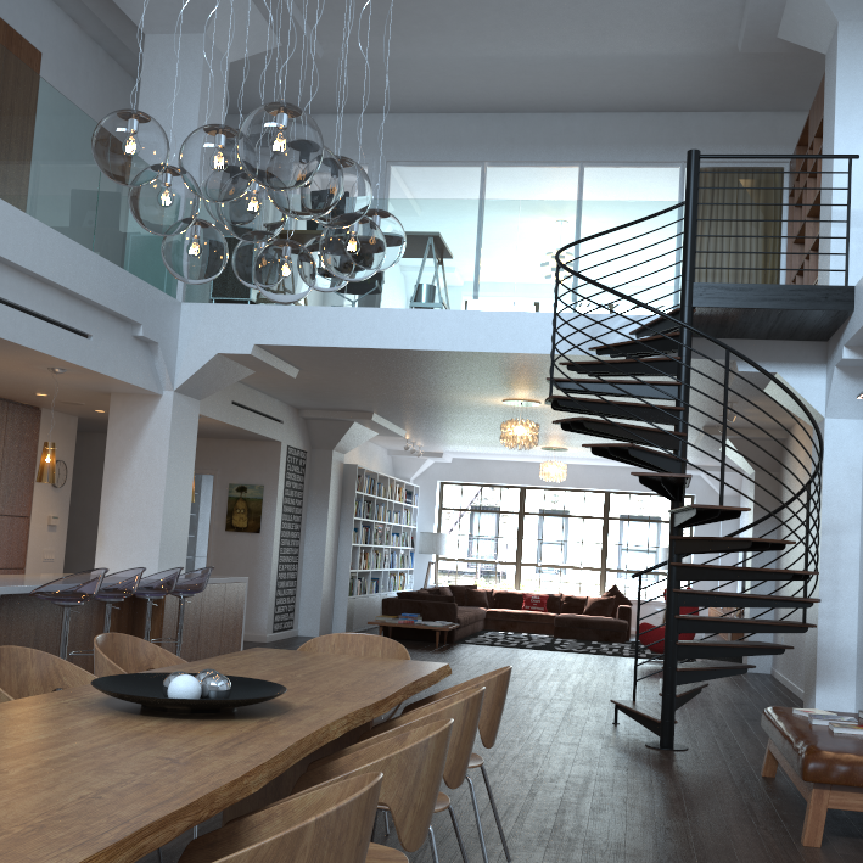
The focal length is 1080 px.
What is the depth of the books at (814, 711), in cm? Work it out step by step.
Edge pixels: (792, 711), (835, 713)
Real size ≈ 25.6 cm
Size in pixels = √((835 - 792)² + (713 - 711)²) = 43 px
Depth = focal length × real size / size in pixels = 1080 × 25.6 / 43 = 643.0 cm
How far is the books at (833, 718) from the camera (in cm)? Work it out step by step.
Edge pixels: (808, 719), (857, 717)
Real size ≈ 27.3 cm
Size in pixels = √((857 - 808)² + (719 - 717)²) = 49 px
Depth = focal length × real size / size in pixels = 1080 × 27.3 / 49 = 601.7 cm
